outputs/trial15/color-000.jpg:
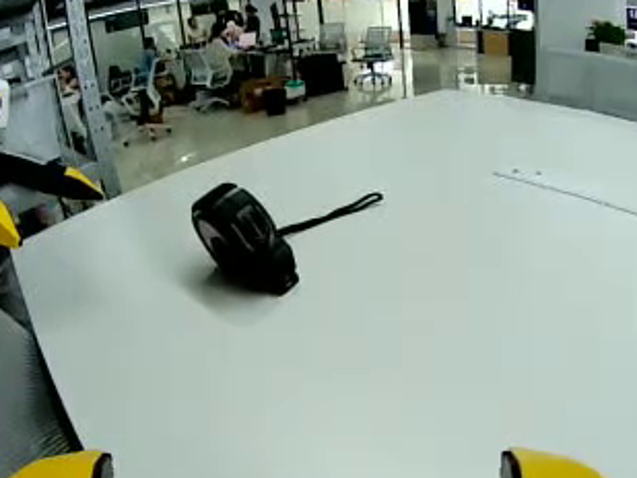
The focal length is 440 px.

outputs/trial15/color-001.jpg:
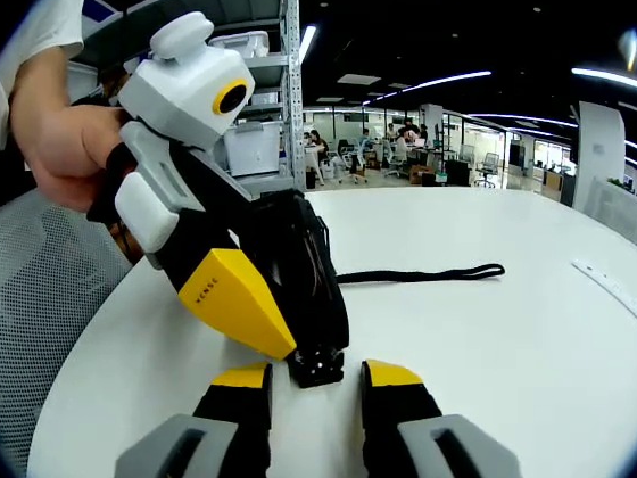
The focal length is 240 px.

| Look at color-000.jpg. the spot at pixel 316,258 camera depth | 42 centimetres |
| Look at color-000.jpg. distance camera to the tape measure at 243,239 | 35 centimetres |
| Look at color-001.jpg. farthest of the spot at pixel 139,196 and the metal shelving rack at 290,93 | the metal shelving rack at 290,93 |
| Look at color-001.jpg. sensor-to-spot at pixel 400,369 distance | 9 centimetres |
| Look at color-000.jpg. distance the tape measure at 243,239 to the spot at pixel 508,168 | 43 centimetres |
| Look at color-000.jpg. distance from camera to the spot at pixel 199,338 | 33 centimetres |
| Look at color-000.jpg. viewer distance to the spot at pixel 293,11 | 546 centimetres |
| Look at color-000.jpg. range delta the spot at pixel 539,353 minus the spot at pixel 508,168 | -32 centimetres |
